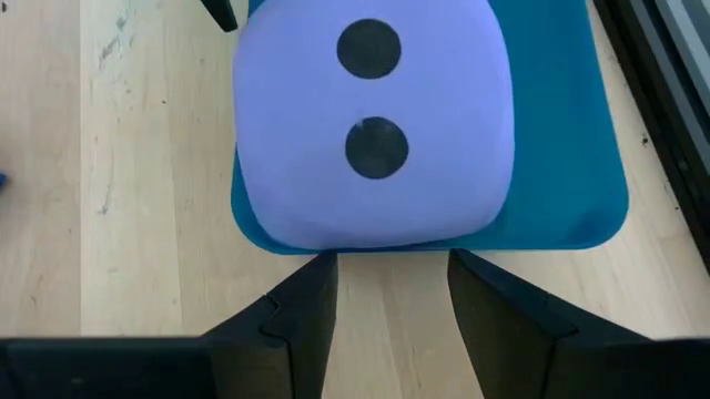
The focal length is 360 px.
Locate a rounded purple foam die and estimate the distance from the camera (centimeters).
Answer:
[376, 123], 8.9 centimeters

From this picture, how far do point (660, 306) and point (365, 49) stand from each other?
0.183m

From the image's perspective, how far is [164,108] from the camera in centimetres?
19.4

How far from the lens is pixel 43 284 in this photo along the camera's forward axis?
166 millimetres

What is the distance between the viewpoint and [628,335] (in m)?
0.057

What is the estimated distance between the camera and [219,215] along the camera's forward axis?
177 millimetres

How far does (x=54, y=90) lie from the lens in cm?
19.7

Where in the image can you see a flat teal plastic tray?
[566,166]

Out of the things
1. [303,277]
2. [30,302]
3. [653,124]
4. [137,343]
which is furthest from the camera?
[653,124]

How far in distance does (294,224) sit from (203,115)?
0.130 metres

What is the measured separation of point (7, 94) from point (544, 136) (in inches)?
10.84

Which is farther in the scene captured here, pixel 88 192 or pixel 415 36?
pixel 88 192

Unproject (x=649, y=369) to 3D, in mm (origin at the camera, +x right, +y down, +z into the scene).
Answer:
(33, 19, 40)

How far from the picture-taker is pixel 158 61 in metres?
0.203

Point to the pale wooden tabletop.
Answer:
(123, 188)

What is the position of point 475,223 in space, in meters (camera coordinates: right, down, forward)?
(0.033, 0.006, 0.098)

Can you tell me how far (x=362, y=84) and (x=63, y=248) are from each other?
17.3 centimetres

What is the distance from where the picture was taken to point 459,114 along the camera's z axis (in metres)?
0.090

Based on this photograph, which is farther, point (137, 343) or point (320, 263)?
point (320, 263)

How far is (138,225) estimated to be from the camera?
175mm
